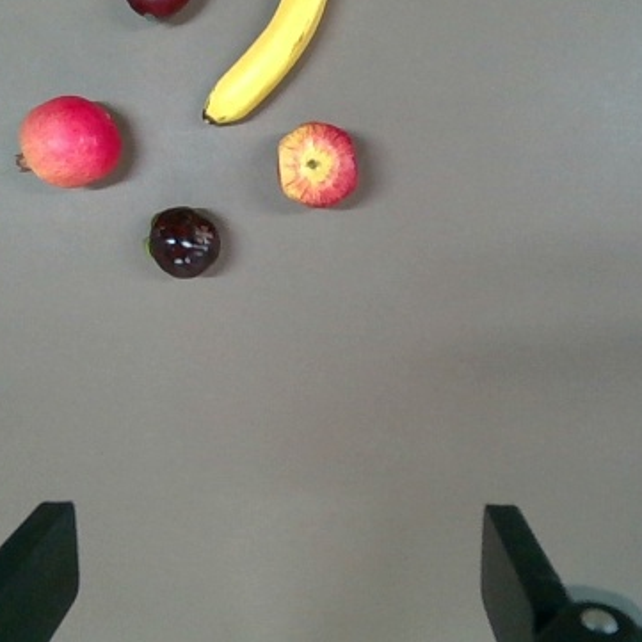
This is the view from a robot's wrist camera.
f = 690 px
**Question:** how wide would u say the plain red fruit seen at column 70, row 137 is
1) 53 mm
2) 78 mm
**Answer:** 2

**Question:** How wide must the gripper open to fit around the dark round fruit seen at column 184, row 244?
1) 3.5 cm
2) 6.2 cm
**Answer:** 2

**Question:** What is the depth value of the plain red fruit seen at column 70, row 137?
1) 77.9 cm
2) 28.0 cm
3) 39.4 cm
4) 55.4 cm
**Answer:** 4

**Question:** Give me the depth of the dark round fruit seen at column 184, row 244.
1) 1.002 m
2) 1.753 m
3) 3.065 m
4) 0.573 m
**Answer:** 4

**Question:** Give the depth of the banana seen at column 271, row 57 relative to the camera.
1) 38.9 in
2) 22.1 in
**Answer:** 2

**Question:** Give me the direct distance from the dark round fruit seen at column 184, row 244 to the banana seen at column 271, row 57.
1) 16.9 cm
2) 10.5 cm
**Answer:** 1

